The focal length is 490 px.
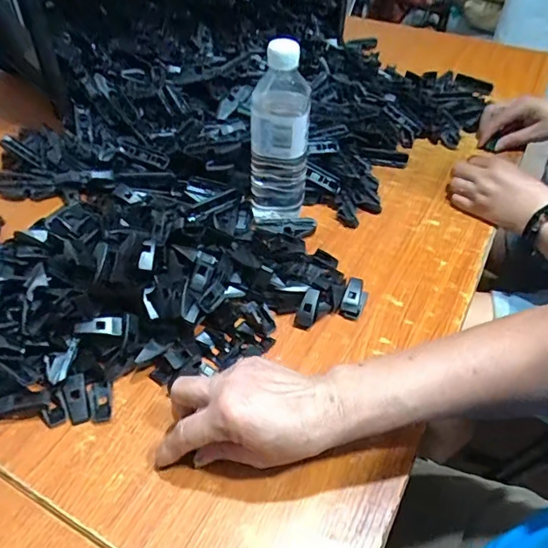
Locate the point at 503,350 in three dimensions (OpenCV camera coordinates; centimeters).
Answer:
(16.7, 5.6, 35.7)

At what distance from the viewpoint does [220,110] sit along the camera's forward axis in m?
0.699

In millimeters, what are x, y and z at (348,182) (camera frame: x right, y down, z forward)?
(98, -121, 646)

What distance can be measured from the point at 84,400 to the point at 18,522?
10.0cm

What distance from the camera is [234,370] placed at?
36.7 cm

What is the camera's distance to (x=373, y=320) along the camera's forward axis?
511 mm

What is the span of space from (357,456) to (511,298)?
35.6 centimetres

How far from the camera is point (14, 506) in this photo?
368 mm

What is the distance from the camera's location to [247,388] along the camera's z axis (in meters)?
0.356

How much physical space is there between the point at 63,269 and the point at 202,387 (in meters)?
0.186

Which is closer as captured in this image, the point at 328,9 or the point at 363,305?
the point at 363,305

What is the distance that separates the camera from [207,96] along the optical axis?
711 mm

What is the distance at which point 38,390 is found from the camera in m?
0.438

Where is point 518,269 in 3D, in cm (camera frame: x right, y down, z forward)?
(33.0, -0.6, 66.2)

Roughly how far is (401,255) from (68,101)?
1.761 feet

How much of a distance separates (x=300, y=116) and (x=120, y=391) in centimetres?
33.8

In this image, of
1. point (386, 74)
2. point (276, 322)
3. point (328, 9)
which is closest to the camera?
point (276, 322)

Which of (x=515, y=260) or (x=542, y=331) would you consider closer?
(x=542, y=331)

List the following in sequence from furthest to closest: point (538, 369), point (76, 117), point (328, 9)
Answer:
1. point (328, 9)
2. point (76, 117)
3. point (538, 369)

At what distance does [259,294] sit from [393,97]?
51.5cm

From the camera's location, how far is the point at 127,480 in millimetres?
383

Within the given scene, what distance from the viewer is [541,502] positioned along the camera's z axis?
0.481 meters

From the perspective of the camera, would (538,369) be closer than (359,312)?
Yes
